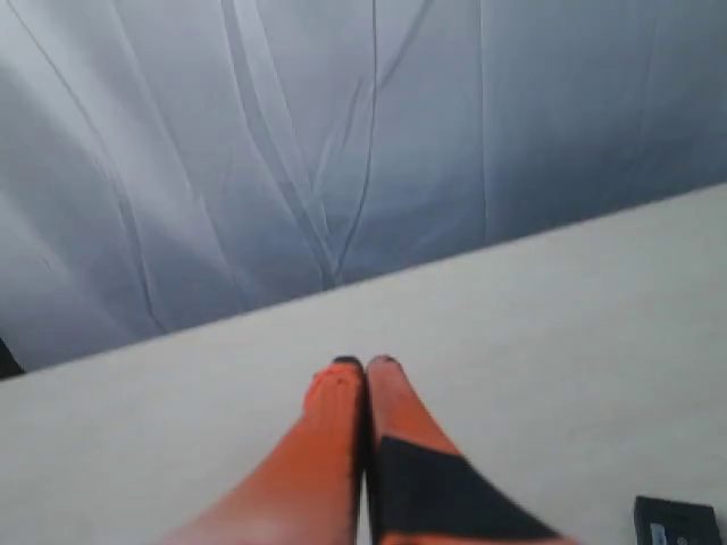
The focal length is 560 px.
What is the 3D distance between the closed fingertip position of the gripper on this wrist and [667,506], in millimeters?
432

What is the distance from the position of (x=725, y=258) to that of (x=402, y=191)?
0.415 m

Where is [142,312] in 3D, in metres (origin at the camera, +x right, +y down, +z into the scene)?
(-0.313, 0.093, 0.802)

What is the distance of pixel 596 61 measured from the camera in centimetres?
77.8

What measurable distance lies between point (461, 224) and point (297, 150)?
29.0 centimetres

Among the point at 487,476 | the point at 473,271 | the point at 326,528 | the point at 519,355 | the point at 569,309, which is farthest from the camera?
the point at 473,271

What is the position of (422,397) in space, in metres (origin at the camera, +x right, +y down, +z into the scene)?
(0.061, 0.152, 0.565)

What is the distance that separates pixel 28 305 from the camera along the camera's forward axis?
73.8 cm

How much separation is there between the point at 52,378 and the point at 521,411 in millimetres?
520

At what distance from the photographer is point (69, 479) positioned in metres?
0.537

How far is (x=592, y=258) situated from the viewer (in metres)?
0.710

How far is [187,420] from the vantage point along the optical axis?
577 mm

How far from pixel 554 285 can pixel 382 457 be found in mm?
637

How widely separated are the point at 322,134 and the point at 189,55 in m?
0.190

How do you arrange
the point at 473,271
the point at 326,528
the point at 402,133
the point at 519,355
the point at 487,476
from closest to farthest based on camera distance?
the point at 326,528, the point at 487,476, the point at 519,355, the point at 473,271, the point at 402,133

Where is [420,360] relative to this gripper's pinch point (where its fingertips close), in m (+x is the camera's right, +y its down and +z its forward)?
(0.062, 0.091, 0.486)

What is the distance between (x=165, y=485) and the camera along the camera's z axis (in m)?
0.521

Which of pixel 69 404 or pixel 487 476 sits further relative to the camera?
pixel 69 404

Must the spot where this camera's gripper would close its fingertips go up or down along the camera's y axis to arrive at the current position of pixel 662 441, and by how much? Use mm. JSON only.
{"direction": "down", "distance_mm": 139}

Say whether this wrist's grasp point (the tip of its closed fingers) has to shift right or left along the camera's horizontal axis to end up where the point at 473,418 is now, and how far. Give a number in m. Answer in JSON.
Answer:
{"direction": "right", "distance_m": 0.105}

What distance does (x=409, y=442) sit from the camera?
0.083 m

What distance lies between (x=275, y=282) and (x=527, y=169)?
1.377 ft

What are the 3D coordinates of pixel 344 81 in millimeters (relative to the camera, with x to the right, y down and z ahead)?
(-21, -212, 712)

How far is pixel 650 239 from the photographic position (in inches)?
28.71

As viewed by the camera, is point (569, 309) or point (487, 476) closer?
point (487, 476)

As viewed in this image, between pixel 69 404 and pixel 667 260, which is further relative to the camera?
pixel 667 260

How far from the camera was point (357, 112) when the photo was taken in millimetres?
741
